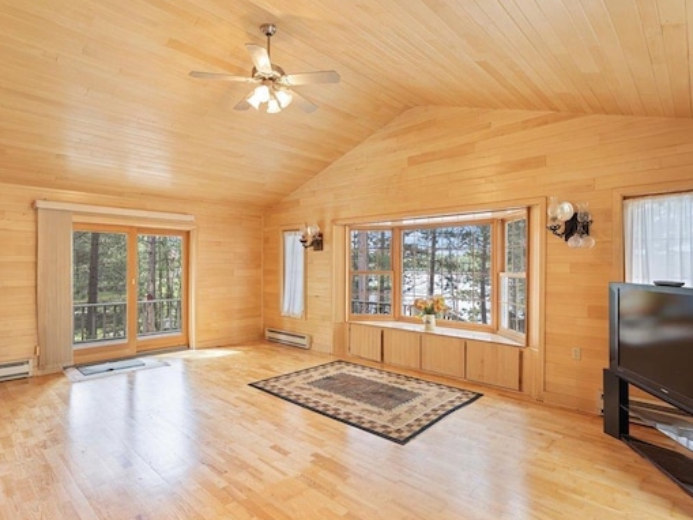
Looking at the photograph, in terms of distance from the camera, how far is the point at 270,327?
7.27 m

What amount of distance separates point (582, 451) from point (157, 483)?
3.04 meters

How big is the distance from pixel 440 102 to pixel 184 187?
148 inches

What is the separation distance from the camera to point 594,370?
3.88 meters

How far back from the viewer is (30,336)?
16.4 ft

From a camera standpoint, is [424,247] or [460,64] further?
[424,247]

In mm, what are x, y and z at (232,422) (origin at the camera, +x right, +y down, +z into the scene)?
(-1017, 1440, 3600)

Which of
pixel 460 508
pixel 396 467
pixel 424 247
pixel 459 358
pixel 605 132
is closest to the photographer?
pixel 460 508

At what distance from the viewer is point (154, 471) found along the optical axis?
109 inches

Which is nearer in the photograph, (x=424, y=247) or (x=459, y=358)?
(x=459, y=358)

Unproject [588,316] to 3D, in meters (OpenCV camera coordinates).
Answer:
(2.30, 0.53, 3.90)

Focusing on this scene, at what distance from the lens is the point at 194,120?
4346mm

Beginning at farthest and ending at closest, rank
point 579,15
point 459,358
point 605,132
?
1. point 459,358
2. point 605,132
3. point 579,15

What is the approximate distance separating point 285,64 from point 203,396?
3.43 metres

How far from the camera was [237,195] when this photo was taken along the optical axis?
258 inches

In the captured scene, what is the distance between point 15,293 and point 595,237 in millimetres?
6527

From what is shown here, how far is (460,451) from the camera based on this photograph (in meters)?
3.12

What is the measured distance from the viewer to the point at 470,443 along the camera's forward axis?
3.26 metres

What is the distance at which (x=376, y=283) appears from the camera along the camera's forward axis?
6.42m

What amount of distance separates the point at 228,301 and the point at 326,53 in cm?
464

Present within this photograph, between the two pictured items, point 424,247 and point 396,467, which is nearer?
point 396,467

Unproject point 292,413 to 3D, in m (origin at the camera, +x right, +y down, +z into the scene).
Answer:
(-0.52, 1.45, 3.85)

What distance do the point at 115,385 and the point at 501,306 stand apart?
4.78 metres
